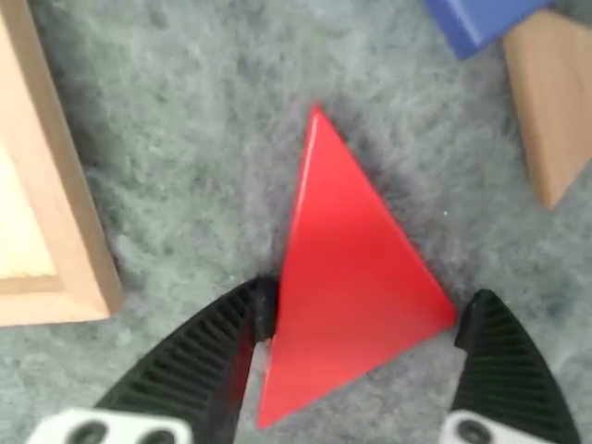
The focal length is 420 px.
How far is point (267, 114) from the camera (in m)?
0.101
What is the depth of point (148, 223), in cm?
11.4
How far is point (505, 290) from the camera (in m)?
0.123
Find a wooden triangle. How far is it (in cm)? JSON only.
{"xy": [548, 48], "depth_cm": 9.0}
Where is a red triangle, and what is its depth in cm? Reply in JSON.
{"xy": [361, 298], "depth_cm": 11.7}
